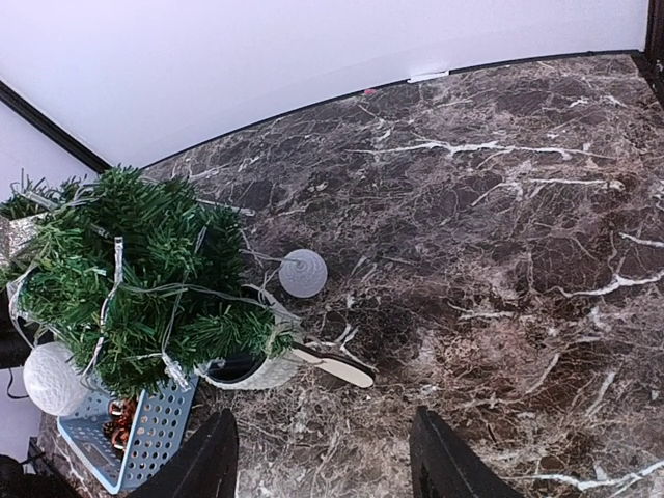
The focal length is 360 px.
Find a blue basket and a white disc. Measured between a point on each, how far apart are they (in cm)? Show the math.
Blue basket: pixel (162, 414), depth ≈ 34.5 cm
White disc: pixel (303, 274), depth ≈ 35.1 cm
Difference in the image plane ≈ 22.9 cm
Depth difference = 35.1 − 34.5 = 0.6 cm
Straight-line distance = √(difference in the image plane² + depth difference²) = √(22.9² + 0.6²) = 22.9 cm
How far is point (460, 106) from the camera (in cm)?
40.3
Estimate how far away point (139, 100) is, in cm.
61.1
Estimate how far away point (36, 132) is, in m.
0.663
